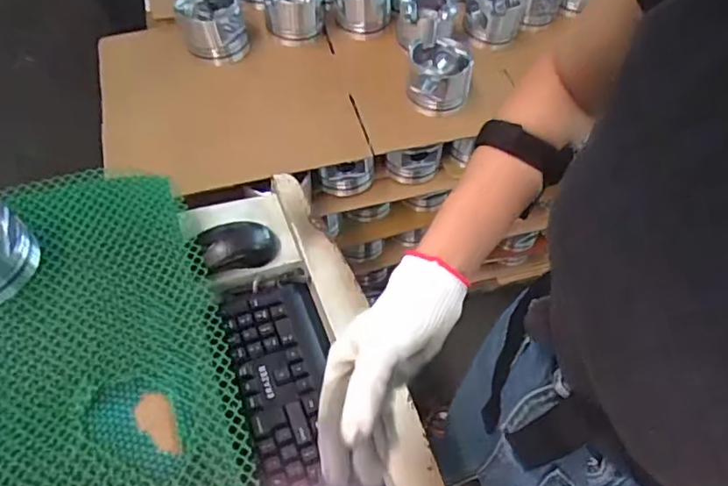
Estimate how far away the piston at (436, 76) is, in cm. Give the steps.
Edge pixels: (439, 38), (439, 114)
True span ~ 13.5 cm
Span in the image = 114 - 38 = 76 px
Focal length ~ 580 px
Distance = focal length * true span / span in the image = 580 * 13.5 / 76 = 103.0 cm
